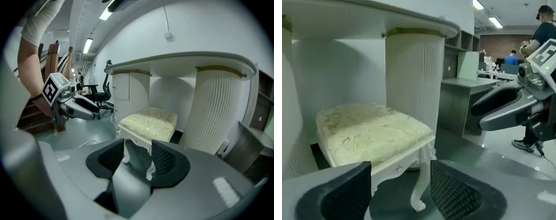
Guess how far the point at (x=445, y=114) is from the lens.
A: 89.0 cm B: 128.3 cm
B: 128.3 cm

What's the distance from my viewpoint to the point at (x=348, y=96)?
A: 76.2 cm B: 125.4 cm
A: 76.2 cm

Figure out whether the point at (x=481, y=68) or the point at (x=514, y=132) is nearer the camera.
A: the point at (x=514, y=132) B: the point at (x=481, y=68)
A: the point at (x=514, y=132)

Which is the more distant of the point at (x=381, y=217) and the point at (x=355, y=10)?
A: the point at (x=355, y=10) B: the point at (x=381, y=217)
B: the point at (x=381, y=217)

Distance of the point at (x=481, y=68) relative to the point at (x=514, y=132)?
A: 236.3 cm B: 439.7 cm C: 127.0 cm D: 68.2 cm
A: 236.3 cm

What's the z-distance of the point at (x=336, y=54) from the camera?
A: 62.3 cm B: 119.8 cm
A: 62.3 cm

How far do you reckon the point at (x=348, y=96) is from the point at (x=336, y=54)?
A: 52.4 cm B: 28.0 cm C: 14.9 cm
B: 28.0 cm

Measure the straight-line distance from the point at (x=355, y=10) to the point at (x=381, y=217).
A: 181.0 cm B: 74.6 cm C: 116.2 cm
B: 74.6 cm

